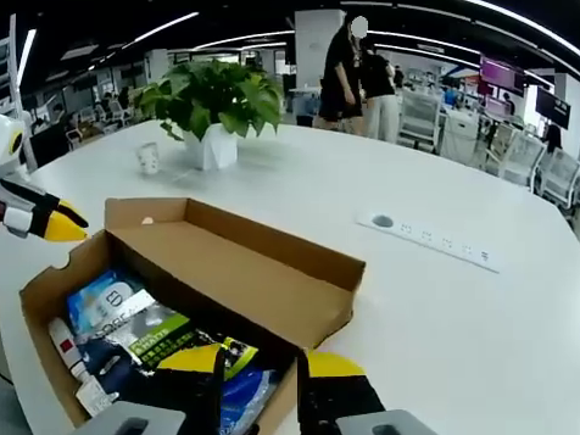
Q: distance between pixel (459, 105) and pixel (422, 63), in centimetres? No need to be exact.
Approx. 173cm
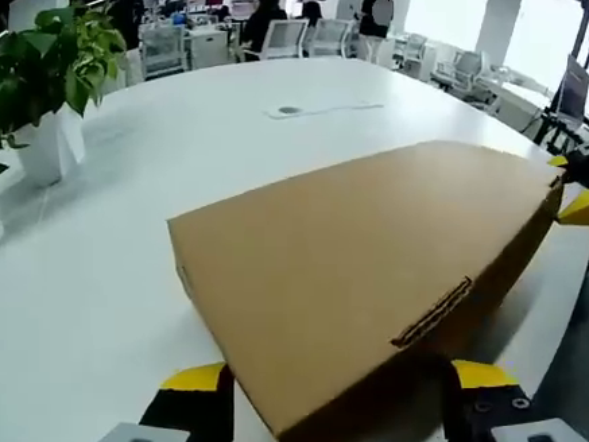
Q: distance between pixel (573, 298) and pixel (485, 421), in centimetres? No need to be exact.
Approx. 35cm
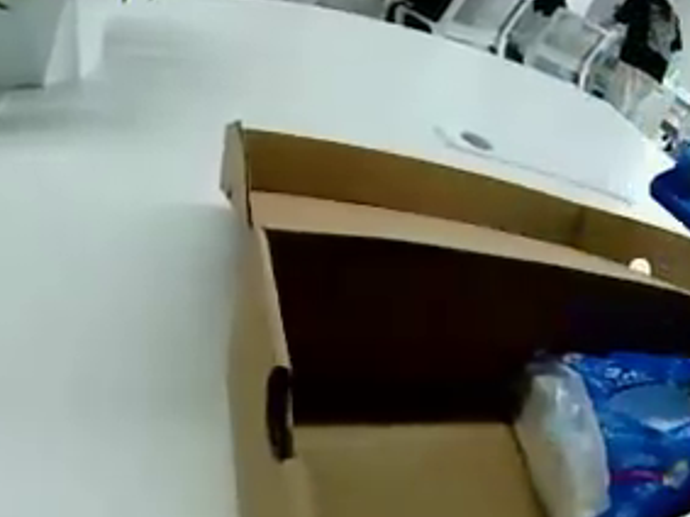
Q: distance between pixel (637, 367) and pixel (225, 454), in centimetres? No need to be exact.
Approx. 21cm
